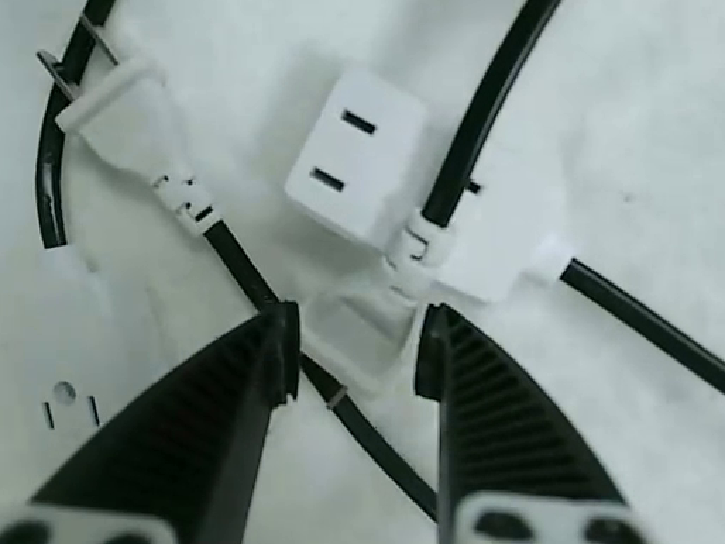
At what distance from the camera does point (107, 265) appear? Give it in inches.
6 in
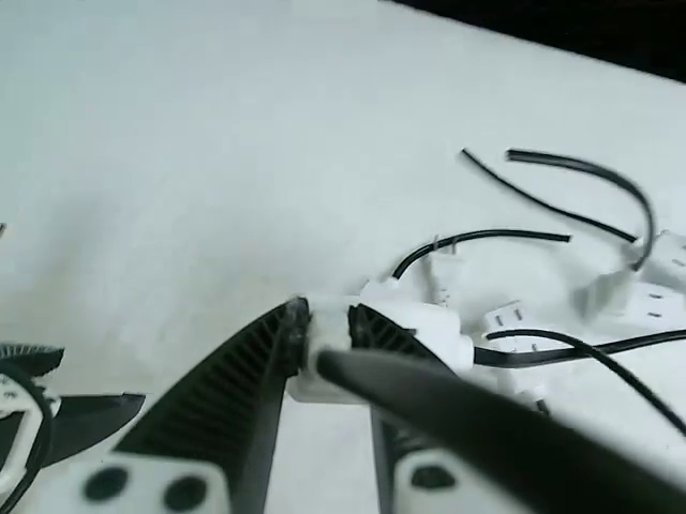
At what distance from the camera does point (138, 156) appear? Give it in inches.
16 in
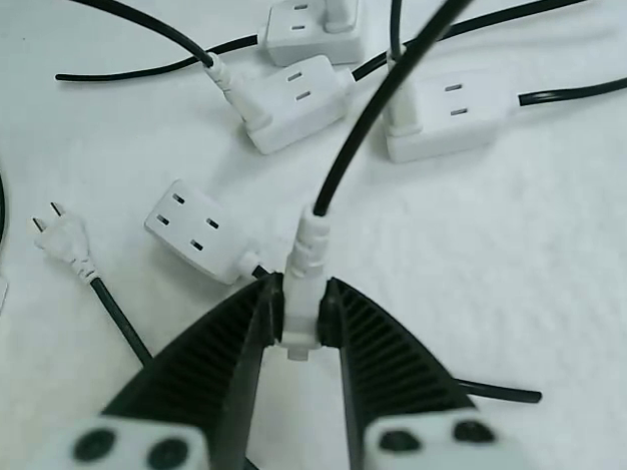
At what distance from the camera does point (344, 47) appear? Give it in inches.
9 in
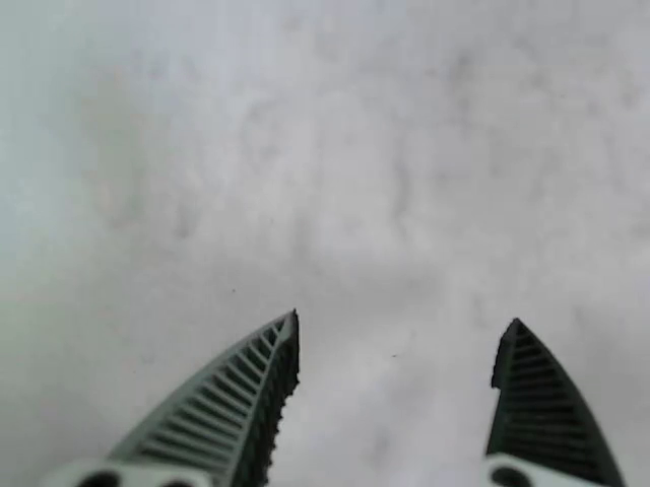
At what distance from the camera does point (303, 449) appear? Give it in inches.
6 in
